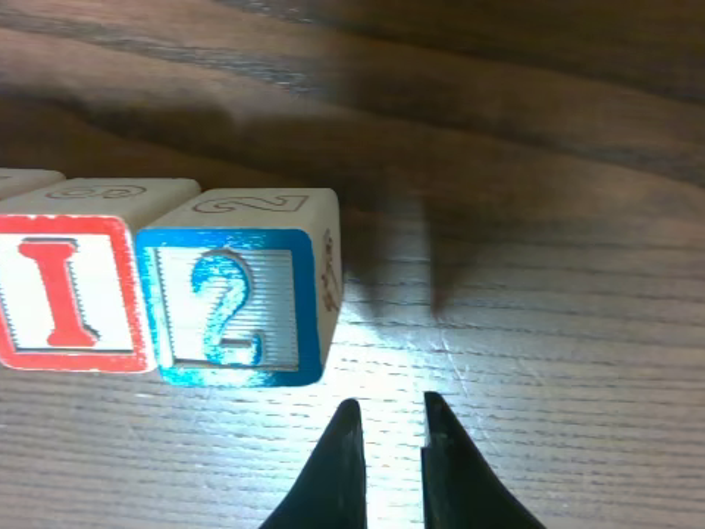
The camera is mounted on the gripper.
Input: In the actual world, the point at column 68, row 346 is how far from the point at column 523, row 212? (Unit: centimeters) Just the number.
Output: 9.2
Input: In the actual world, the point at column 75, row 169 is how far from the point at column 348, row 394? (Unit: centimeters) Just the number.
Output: 8.2
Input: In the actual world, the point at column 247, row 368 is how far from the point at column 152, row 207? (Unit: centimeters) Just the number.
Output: 3.3
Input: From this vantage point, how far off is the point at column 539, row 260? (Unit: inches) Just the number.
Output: 4.1
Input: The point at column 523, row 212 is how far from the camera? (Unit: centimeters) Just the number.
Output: 10.1
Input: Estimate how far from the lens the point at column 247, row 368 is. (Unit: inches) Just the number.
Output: 3.3
